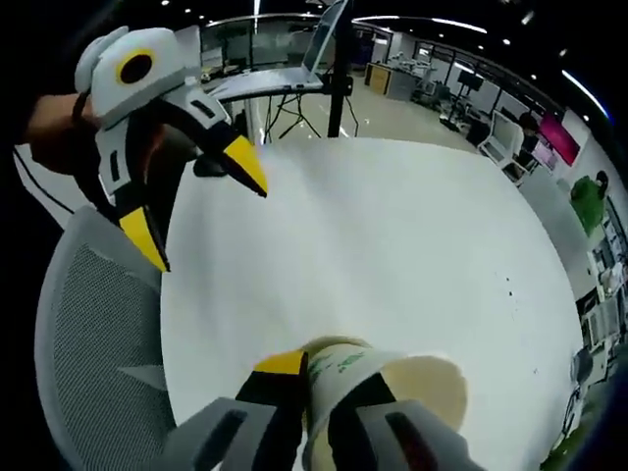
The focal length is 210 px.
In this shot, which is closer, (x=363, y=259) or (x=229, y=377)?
(x=229, y=377)

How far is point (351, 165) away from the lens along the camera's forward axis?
415 millimetres

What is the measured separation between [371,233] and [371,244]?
2.3 centimetres

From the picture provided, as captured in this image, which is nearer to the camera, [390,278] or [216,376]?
[216,376]

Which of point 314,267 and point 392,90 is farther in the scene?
point 392,90

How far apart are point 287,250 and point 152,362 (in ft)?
0.919

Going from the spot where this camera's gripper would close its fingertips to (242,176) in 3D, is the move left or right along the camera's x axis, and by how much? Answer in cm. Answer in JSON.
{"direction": "left", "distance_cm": 6.5}

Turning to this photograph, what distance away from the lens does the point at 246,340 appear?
217mm

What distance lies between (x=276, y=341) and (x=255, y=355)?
0.098ft

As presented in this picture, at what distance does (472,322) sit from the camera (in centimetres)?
24.5

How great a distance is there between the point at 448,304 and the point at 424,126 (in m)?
3.356

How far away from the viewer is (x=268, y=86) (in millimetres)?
318

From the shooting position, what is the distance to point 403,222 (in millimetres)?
338

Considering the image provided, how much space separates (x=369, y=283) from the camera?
27.1 cm

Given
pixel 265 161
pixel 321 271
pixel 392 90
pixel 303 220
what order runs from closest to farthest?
pixel 321 271, pixel 303 220, pixel 265 161, pixel 392 90

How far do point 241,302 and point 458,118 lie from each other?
15.385 feet

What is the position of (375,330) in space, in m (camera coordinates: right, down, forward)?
(0.075, 0.097, 0.236)

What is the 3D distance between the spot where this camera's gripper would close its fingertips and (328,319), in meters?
0.116

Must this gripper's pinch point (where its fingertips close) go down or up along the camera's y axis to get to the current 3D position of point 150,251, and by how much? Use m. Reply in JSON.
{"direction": "up", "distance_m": 0.056}

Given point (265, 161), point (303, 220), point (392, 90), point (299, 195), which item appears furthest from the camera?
point (392, 90)

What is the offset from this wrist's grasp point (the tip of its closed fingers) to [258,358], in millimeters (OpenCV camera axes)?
(-75, 66, 80)

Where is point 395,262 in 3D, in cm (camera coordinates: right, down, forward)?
(12.2, 1.5, 29.2)

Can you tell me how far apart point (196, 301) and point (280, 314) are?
114mm

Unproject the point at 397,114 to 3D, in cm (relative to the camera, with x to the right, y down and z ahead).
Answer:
(132.6, -220.5, 254.7)

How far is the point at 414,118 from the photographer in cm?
259.2

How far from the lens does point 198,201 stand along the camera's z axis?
1.076 feet

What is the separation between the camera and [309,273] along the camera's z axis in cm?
27.2
